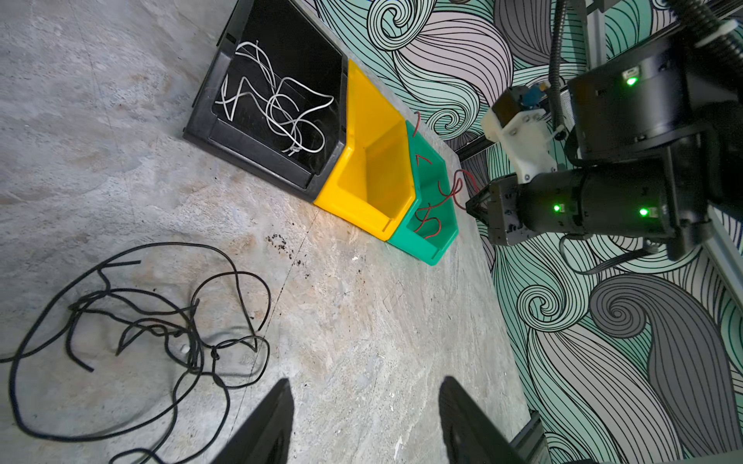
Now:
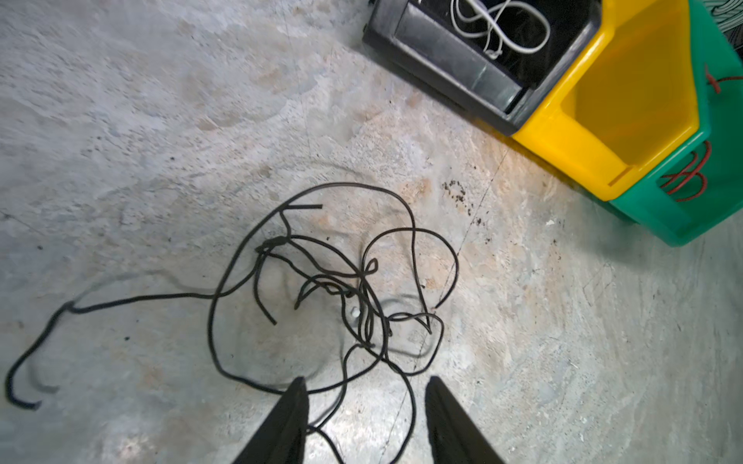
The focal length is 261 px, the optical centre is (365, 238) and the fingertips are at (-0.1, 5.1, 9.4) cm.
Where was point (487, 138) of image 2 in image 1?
[301, 203]
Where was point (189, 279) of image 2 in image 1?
out of view
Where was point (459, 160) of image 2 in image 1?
[280, 219]
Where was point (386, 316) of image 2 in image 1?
[213, 345]
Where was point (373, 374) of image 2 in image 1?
[205, 399]
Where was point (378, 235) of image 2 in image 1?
[204, 281]
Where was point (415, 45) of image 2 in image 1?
[228, 144]
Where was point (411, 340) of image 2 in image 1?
[242, 363]
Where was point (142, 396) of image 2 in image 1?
out of view
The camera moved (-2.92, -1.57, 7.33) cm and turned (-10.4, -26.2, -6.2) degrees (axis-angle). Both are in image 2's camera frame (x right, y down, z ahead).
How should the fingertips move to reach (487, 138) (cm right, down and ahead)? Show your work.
In image 1: (301, 203)
Lens distortion: small
With the camera's turn undone = (301, 203) rotated by (10.4, 26.2, 6.2) degrees = (430, 152)
Disparity in x = 430 - 487 = -57 px
Pixels from centre = 430 - 365 = 65 px
Depth = (focal length * move right - pixels from centre * move ahead) / disparity = (261 * (-2.92) - 65 * 7.33) / (-57) = (-762.12 - 476.45) / (-57) = -1238.57 / (-57) = 21.7 cm
Right of the camera ~ 10.1 cm
Down from the camera ~ -7.8 cm
From the fingertips = (right, down, depth) - fingertips = (10.1, -7.8, 21.7) - (-0.1, 5.1, 9.4) = (10.2, -12.9, 12.3) cm
Between the fingers? no
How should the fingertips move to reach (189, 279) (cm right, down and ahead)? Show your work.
In image 1: out of view, so can't triangulate
Estimated depth ~ 12.3 cm
Right of the camera = (x - centre x) * depth / focal length = (189 - 365) * 12.3 / 261 = -8.3 cm
Down from the camera = (y - centre y) * depth / focal length = (279 - 238) * 12.3 / 261 = 1.9 cm
From the fingertips = (right, down, depth) - fingertips = (-8.3, 1.9, 12.3) - (-0.1, 5.1, 9.4) = (-8.2, -3.2, 2.9) cm
Between the fingers? no
